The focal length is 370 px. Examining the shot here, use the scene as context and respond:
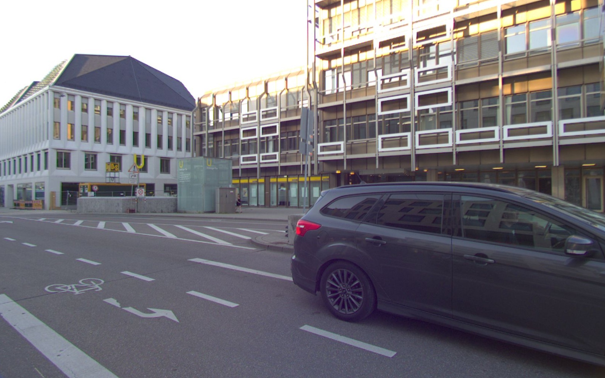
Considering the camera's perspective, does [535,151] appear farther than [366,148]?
No

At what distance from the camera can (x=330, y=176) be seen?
32.3m

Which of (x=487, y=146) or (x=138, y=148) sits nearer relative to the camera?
(x=487, y=146)

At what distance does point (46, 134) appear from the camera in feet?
130

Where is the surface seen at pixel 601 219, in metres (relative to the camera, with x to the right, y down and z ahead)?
(2.22, 0.22, 2.93)

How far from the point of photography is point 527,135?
21.4 meters

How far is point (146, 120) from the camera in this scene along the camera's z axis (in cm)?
4783

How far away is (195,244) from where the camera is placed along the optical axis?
31.0 feet

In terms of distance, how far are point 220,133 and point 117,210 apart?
16.6 meters

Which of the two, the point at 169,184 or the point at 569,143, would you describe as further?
the point at 169,184

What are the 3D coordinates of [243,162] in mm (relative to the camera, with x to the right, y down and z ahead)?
(-6026, -2570, 37051)

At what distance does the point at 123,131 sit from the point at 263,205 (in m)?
21.8

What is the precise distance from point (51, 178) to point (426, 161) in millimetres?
37881

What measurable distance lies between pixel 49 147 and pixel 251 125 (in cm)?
2263

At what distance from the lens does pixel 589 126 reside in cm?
2070

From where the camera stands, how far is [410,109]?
24966 millimetres

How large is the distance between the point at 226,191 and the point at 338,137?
31.6 feet

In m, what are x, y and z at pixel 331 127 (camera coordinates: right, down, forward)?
(2.29, -4.73, 29.64)

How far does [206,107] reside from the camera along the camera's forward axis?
41.6 meters

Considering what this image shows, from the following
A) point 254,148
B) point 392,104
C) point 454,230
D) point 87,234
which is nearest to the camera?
point 454,230

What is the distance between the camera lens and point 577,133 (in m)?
20.1

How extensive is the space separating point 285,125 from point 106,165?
787 inches

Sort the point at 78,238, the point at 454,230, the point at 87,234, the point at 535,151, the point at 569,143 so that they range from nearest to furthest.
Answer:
1. the point at 454,230
2. the point at 78,238
3. the point at 87,234
4. the point at 569,143
5. the point at 535,151
